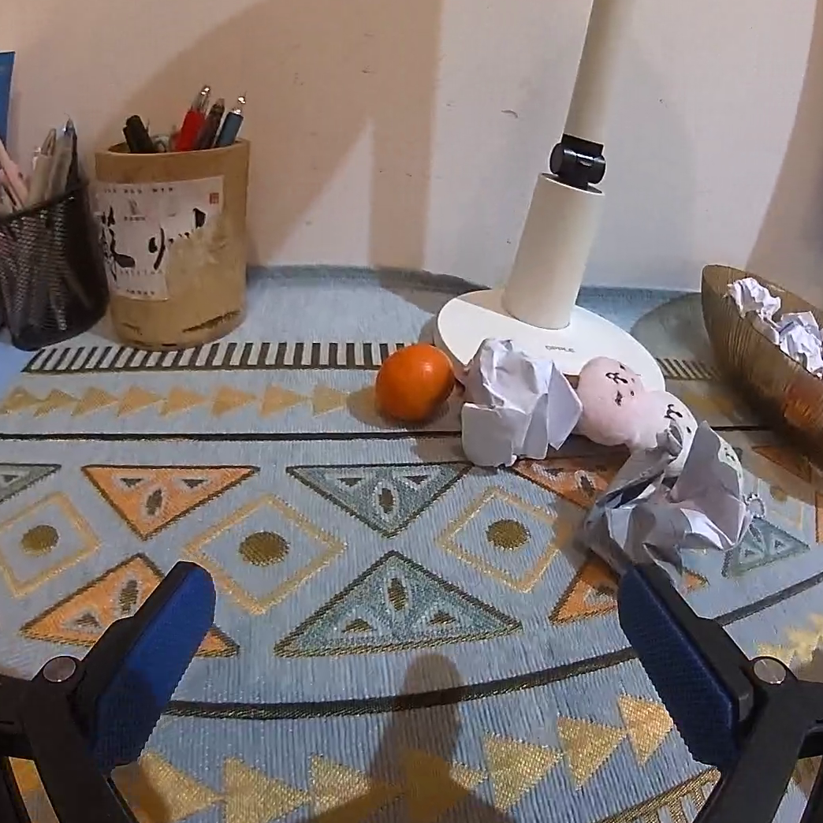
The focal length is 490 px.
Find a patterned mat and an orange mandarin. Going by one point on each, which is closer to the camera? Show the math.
Patterned mat: pixel (338, 515), depth ≈ 19.2 cm
Orange mandarin: pixel (413, 381), depth ≈ 22.2 cm
Comparison: 19.2 < 22.2
Closer to the camera: patterned mat
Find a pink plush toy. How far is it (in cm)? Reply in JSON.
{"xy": [622, 404], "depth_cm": 21.1}
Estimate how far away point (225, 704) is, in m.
0.124
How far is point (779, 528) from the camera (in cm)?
21.8
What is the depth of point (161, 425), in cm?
21.5
